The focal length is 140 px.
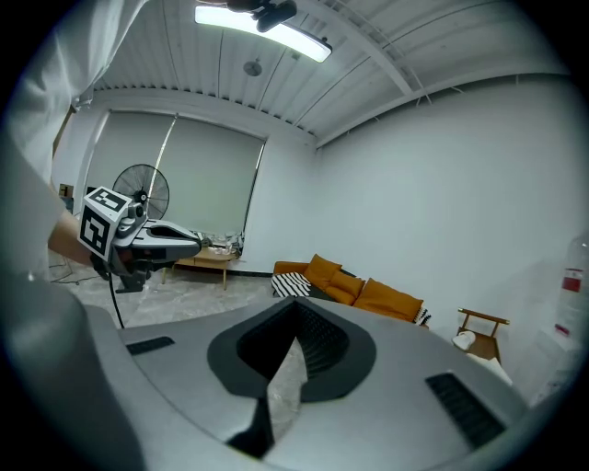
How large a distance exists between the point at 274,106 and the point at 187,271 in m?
3.362

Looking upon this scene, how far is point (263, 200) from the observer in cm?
260.9

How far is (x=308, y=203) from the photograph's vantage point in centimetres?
294.8

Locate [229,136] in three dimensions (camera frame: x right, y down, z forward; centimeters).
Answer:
(-130.4, -193.9, 232.6)

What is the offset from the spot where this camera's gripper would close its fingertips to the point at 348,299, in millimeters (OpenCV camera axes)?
(588, 667, 1247)

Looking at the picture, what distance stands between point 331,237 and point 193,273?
2486 mm

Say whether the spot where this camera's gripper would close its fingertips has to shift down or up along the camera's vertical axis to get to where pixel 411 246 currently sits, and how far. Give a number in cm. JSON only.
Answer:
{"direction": "down", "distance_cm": 8.5}

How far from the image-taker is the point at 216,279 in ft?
7.185

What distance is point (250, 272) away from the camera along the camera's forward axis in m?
2.666

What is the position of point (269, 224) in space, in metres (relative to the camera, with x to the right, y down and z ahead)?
(-0.493, -0.151, 2.696)

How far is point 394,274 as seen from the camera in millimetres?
1198

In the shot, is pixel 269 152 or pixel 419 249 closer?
pixel 419 249

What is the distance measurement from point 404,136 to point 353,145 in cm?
89.9

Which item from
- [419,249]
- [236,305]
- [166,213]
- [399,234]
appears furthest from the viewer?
[166,213]

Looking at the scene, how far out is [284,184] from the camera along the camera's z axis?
2.724 meters

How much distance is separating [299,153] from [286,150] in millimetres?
294

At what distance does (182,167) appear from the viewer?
2.089 m

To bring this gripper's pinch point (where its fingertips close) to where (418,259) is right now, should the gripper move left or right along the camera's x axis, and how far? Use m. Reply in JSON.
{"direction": "right", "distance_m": 1.145}

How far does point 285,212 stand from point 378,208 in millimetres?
1758

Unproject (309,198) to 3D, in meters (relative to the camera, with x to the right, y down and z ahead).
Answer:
(0.334, -0.747, 2.950)

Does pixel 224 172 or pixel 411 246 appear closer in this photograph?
pixel 411 246

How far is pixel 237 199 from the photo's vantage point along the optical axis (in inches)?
101.17

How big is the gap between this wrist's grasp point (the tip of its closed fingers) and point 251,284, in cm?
254.2

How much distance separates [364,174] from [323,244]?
1257mm

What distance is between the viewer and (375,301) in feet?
3.603

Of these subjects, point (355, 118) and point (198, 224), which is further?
point (198, 224)

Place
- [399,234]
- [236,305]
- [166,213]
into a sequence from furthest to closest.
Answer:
[166,213], [236,305], [399,234]
